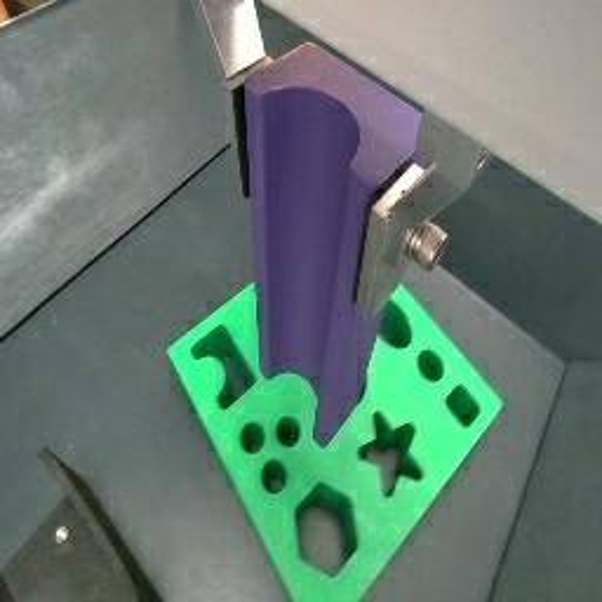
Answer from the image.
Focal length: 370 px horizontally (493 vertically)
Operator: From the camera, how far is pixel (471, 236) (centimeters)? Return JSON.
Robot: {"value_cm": 43.9}
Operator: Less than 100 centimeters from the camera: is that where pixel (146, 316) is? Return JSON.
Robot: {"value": true}
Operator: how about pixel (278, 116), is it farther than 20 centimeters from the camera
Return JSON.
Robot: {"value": false}
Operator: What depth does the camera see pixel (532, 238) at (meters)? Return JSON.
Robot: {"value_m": 0.397}
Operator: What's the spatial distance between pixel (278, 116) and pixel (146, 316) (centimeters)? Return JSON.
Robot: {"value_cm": 33.7}
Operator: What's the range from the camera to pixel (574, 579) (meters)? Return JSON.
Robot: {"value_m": 0.286}
